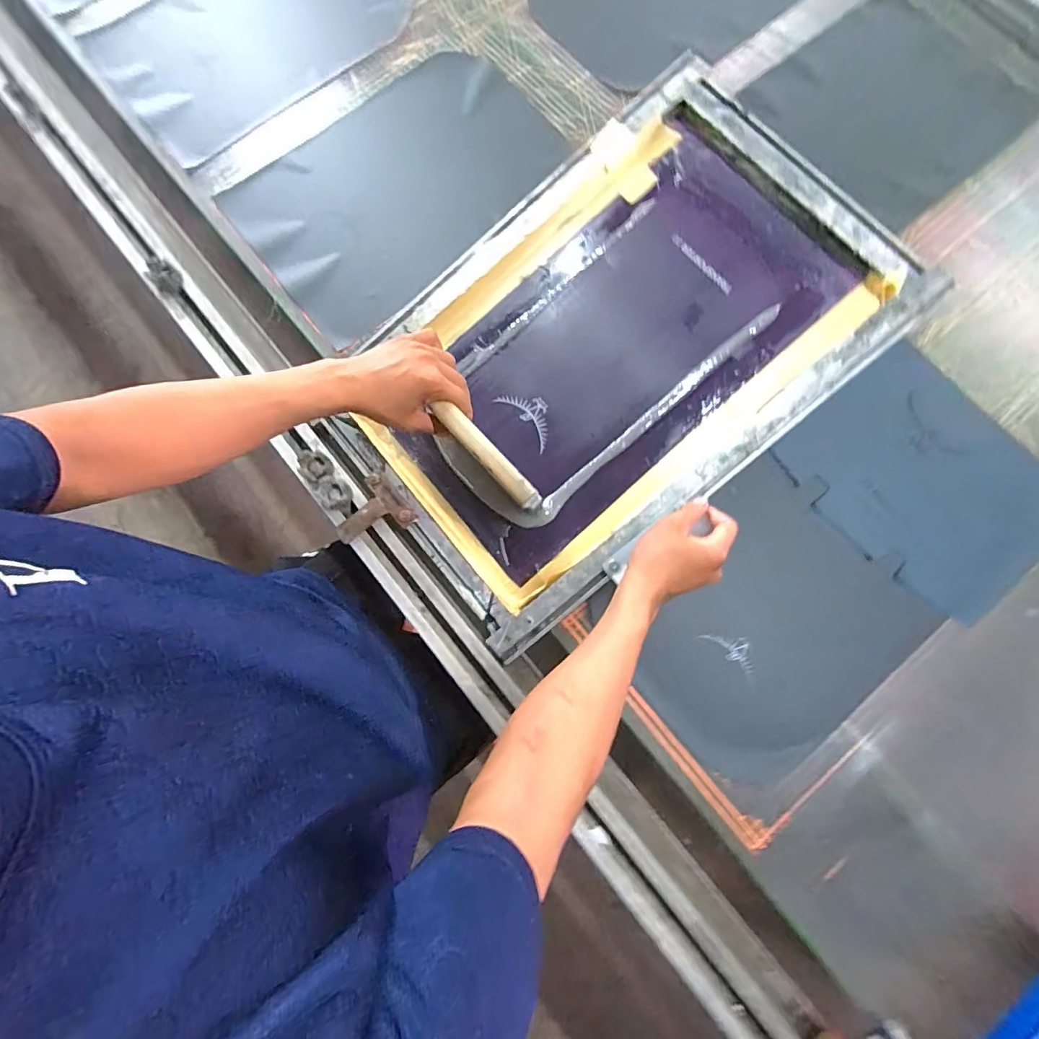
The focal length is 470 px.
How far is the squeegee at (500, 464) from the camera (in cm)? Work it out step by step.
Edges: (430, 407), (542, 525)
Physical size ≈ 18.4 cm
Apparent size = sqrt((542 - 430)^2 + (525 - 407)^2) = 163 px
Depth = focal length * physical size / apparent size = 470 * 18.4 / 163 = 53.1 cm
